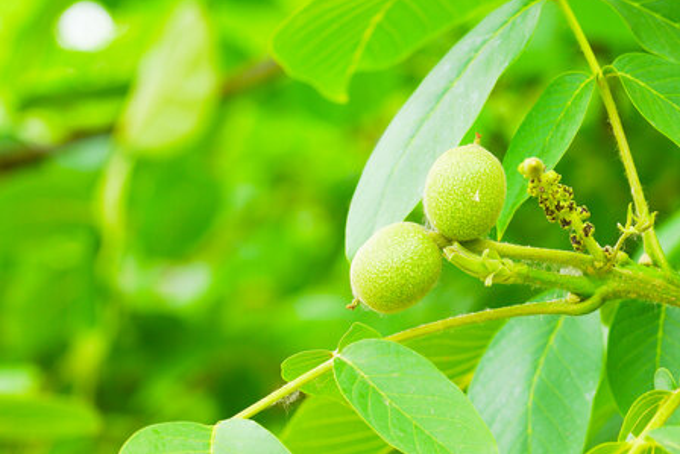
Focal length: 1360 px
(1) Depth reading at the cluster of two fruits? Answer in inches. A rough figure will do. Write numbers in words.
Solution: Twenty inches.
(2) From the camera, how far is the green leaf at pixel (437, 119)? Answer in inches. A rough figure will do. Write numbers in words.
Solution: Twenty-one inches.
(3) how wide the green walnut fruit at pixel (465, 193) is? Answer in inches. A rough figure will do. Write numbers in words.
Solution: One inch.
